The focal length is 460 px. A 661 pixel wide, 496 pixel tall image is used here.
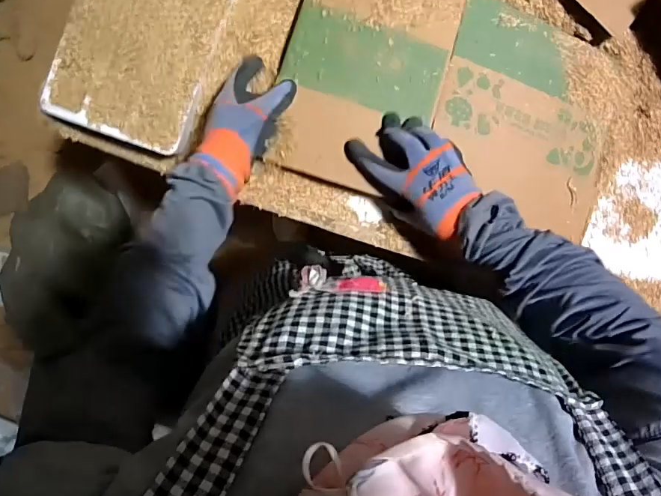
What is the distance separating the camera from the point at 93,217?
1.078m

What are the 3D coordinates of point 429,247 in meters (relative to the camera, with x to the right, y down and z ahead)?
(0.119, 0.002, 0.549)

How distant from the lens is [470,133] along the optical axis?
0.505 m

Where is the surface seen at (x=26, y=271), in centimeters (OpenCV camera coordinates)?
(-83.6, 10.6, 107.8)

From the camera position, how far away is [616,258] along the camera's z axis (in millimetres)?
584

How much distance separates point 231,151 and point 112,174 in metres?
0.922

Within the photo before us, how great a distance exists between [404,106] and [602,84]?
0.282m

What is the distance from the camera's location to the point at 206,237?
1.224ft

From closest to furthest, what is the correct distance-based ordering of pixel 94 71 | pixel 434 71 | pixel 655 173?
pixel 94 71
pixel 434 71
pixel 655 173

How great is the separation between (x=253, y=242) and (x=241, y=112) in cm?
82.7

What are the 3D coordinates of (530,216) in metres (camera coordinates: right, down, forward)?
(0.247, -0.030, 0.529)

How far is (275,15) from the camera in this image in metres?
0.473

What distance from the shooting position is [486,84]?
49.6cm

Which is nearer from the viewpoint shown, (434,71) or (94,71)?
(94,71)

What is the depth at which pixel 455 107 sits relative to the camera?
19.55 inches

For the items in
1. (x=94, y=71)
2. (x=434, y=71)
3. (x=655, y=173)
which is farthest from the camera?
(x=655, y=173)

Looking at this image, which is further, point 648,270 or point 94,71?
point 648,270

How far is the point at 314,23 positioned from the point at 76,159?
1003 millimetres

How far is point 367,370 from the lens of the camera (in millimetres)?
239

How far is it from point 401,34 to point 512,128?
0.175 metres

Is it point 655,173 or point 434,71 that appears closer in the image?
point 434,71

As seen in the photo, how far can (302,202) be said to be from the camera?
20.87 inches

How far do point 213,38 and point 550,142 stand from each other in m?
0.421
